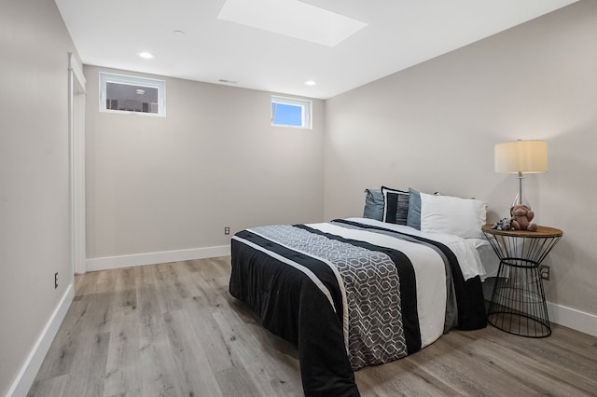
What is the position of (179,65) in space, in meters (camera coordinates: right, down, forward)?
(-1.42, -1.59, 3.85)

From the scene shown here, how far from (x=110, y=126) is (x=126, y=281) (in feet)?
6.36

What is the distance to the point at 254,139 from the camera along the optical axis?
496 centimetres

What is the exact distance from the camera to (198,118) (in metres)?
4.53

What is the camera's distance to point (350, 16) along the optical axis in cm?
263

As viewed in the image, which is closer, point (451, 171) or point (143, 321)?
point (143, 321)

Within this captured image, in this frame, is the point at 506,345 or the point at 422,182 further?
the point at 422,182

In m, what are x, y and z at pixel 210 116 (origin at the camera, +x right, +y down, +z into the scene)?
(-1.26, -1.18, 4.61)

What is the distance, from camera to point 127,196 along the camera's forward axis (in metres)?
4.16

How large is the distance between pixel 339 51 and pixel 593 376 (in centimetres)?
330

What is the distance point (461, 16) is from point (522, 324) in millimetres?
2572

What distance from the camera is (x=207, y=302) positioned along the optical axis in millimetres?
3035

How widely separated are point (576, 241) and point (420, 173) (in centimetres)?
162

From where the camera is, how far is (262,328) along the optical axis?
8.30ft

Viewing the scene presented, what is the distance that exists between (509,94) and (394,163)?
59.5 inches

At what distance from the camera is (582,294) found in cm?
250

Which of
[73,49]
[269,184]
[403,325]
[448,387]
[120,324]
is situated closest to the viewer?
[448,387]

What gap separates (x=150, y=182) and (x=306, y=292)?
10.6 ft

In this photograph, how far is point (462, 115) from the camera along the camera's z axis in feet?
11.0

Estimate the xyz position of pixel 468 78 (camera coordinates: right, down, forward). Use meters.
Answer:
(1.72, -1.21, 3.25)

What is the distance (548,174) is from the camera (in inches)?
105

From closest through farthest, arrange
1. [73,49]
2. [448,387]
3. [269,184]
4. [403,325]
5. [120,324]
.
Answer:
[448,387]
[403,325]
[120,324]
[73,49]
[269,184]

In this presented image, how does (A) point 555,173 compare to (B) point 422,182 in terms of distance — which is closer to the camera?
(A) point 555,173
